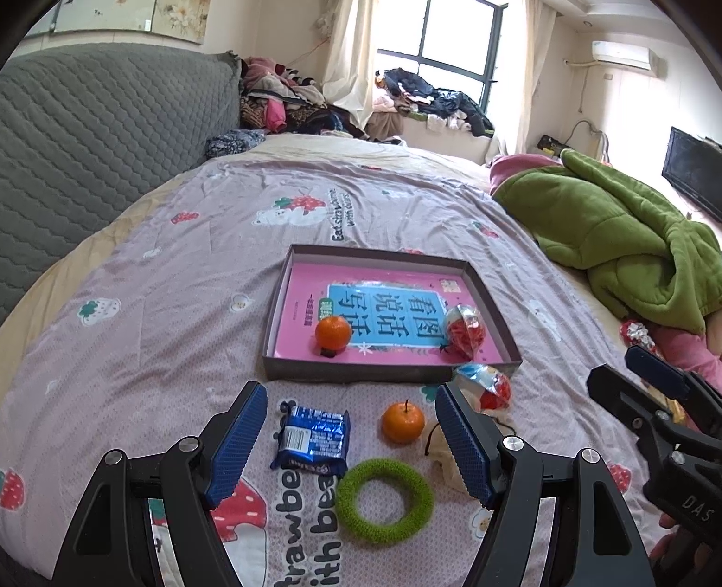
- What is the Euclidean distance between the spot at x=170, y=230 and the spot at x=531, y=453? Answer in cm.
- 62.1 centimetres.
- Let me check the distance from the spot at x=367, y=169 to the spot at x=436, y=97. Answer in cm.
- 235.6 centimetres.
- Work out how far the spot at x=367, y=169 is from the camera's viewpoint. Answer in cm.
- 87.8 centimetres.
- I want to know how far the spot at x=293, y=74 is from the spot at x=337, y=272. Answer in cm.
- 249.5 centimetres.
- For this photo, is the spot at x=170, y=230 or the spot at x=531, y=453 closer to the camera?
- The spot at x=531, y=453.
